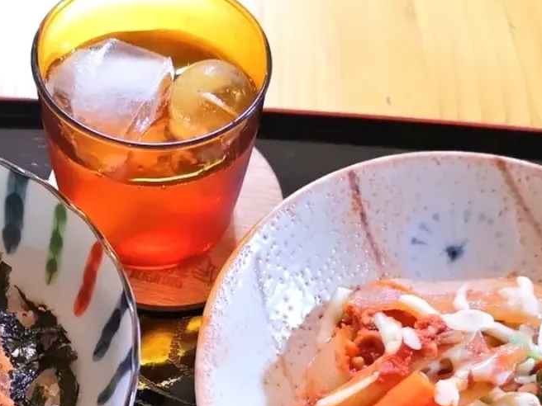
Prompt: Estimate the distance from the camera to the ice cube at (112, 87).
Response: Roughly 44 cm from the viewpoint.

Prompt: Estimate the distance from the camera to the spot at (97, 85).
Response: Roughly 44 cm from the viewpoint.

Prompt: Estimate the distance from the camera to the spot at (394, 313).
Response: Roughly 44 cm from the viewpoint.

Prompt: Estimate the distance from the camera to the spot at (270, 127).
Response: Roughly 53 cm from the viewpoint.

